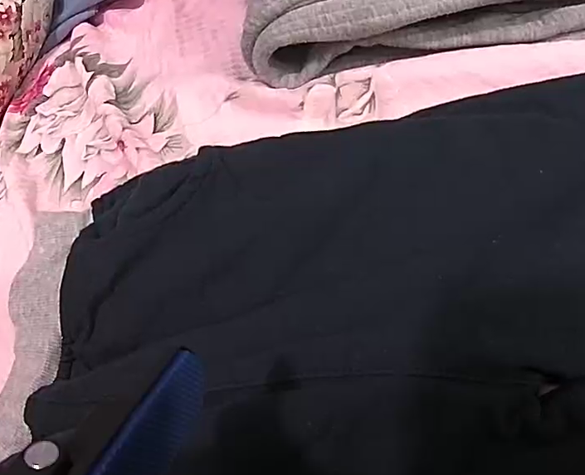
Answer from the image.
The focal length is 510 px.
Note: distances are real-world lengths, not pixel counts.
As the crow flies, point <485, 24> to point <116, 432> is 10.3 inches.
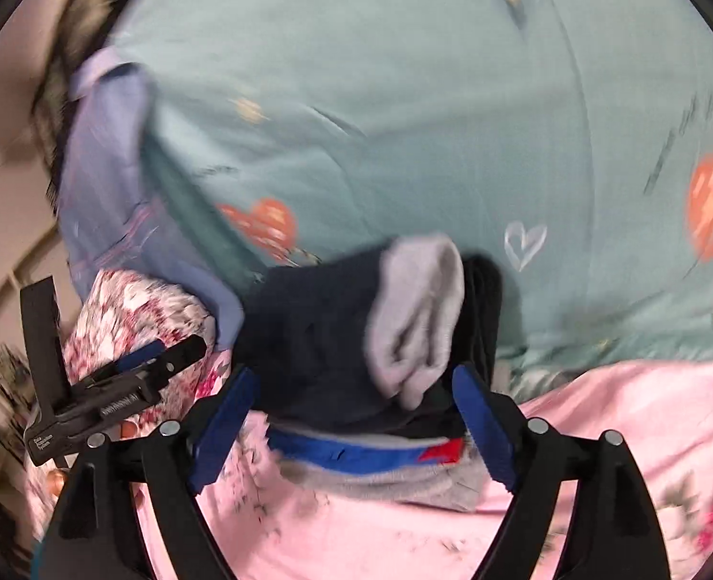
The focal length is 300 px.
As the crow flies, point <526, 484> to point <254, 350> is 10.6 inches.
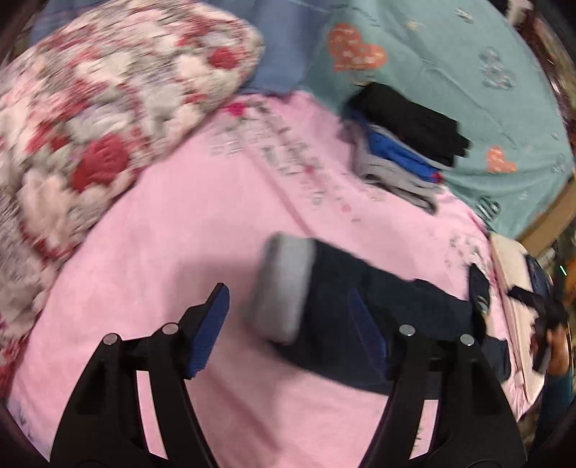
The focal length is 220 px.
As the crow flies, the pink bed @ <180, 233> to the grey cuff @ <284, 288> is 5.1 inches.
